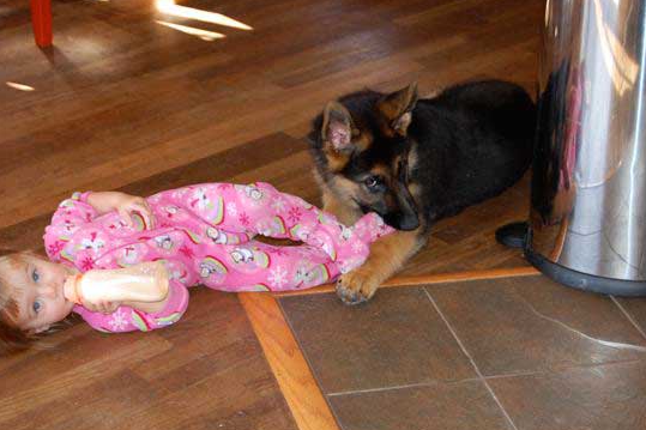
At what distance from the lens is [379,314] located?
2809 millimetres

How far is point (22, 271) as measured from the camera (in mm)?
2578

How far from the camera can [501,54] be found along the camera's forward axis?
171 inches

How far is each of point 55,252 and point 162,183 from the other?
664 millimetres

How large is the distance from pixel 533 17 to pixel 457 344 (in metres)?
2.38

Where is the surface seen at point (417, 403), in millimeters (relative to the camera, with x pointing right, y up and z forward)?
(211, -419, 2488)

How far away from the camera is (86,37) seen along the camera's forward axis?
177 inches

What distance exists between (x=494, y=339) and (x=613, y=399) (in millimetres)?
329

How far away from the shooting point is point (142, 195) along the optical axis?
3352 mm

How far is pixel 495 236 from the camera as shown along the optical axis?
3.16 meters

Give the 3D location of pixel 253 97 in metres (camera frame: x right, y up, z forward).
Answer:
(-0.25, 0.42, 4.00)

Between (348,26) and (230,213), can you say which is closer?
(230,213)

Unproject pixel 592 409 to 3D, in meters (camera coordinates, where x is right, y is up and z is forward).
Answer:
(0.59, -0.43, 2.47)

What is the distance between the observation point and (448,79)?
13.5ft

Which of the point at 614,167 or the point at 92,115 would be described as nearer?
the point at 614,167

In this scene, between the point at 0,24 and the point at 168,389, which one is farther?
the point at 0,24

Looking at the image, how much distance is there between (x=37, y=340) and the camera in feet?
8.81

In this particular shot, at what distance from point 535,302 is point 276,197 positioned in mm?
737

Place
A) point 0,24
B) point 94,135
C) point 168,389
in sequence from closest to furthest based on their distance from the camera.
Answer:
point 168,389, point 94,135, point 0,24

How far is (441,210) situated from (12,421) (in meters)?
1.34

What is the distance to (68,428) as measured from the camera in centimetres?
243

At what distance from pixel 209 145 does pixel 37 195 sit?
60cm

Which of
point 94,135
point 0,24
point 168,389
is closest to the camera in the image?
point 168,389
